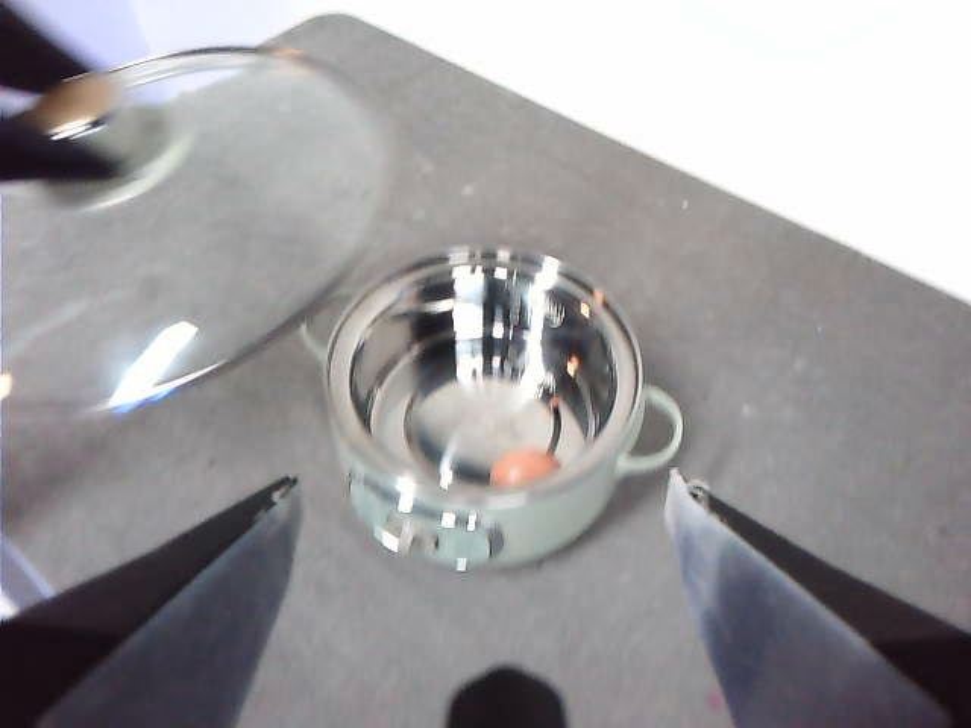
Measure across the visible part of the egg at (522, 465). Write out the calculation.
True span ≈ 5.4 cm
Endpoints: (490, 476), (553, 455)
Span in the image = sqrt((553 - 490)^2 + (476 - 455)^2) = 66 px
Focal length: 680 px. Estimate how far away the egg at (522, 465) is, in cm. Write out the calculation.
Depth = focal length * true span / span in the image = 680 * 5.4 / 66 = 55.6 cm
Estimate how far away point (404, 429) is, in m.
0.59
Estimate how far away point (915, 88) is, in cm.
61.2
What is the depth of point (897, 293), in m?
0.73
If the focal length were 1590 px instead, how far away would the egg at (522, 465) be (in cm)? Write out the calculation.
Depth = focal length * true span / span in the image = 1590 * 5.4 / 66 = 130.1 cm
